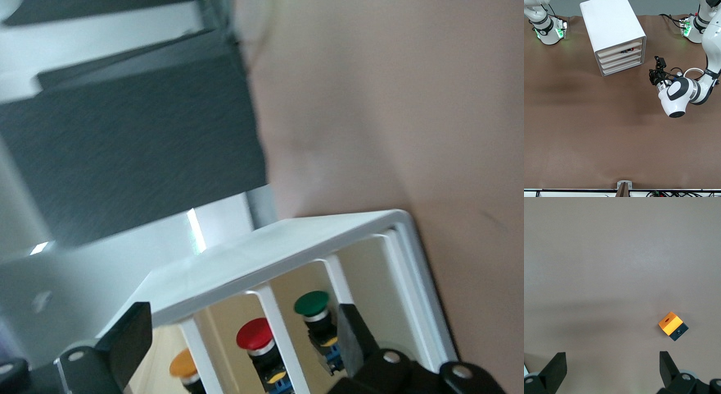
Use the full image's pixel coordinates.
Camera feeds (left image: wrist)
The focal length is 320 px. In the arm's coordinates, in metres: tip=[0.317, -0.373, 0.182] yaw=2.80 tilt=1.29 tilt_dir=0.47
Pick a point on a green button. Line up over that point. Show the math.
Green button: at (311, 307)
Going straight down, the gripper lands at: (507, 207)
Gap right in the image ≈ -0.042 m
Gap up in the image ≈ -0.153 m
Image right, in the arm's axes = (cos(yaw), sin(yaw)) = (cos(2.80), sin(2.80)) = (-0.942, 0.335)
Image up, in the arm's axes = (-sin(yaw), cos(yaw)) = (-0.335, -0.942)
Move = gap right · image right + gap up · image up = -0.042 · (-0.942, 0.335) + (-0.153) · (-0.335, -0.942) = (0.091, 0.130) m
Target = tip + move = (0.317, -0.373) + (0.091, 0.130) = (0.408, -0.243) m
Distance to move = √(0.091² + 0.130²) = 0.159 m
Lined up already (within 0.02 m)? 0.159 ≥ 0.02, so no
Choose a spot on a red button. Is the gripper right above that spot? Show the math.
Red button: at (255, 335)
Going straight down, the gripper lands at: (507, 207)
Gap right in the image ≈ -0.034 m
Gap up in the image ≈ -0.138 m
Image right, in the arm's axes = (cos(yaw), sin(yaw)) = (cos(2.80), sin(2.80)) = (-0.942, 0.335)
Image up, in the arm's axes = (-sin(yaw), cos(yaw)) = (-0.335, -0.942)
Move = gap right · image right + gap up · image up = -0.034 · (-0.942, 0.335) + (-0.138) · (-0.335, -0.942) = (0.078, 0.119) m
Target = tip + move = (0.317, -0.373) + (0.078, 0.119) = (0.395, -0.254) m
Distance to move = √(0.078² + 0.119²) = 0.142 m
Lined up (within 0.02 m)? 0.142 ≥ 0.02, so no
